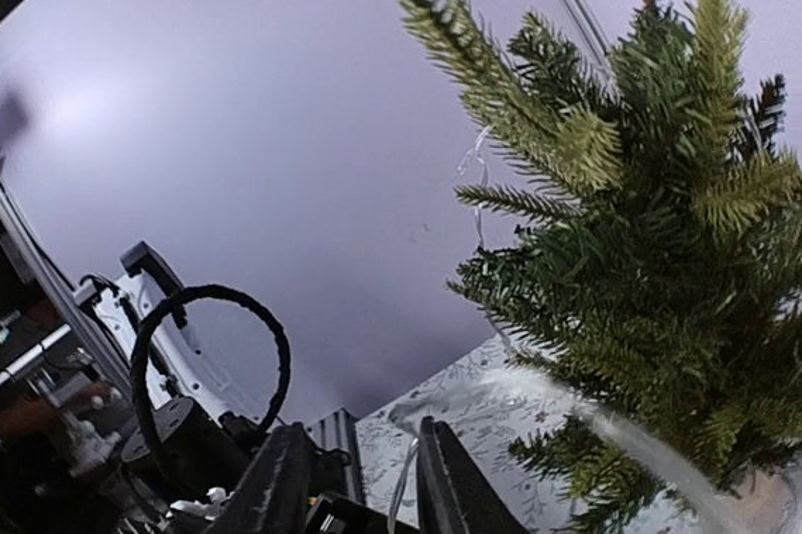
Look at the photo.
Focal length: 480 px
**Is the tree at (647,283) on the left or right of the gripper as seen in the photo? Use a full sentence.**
The tree at (647,283) lies to the gripper's right.

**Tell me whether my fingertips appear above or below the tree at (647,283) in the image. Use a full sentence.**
In the image, the fingertips are below the tree at (647,283).

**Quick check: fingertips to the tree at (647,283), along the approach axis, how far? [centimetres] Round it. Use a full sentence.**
The remaining forward travel before the fingers are even with the tree at (647,283) is 8 centimetres.

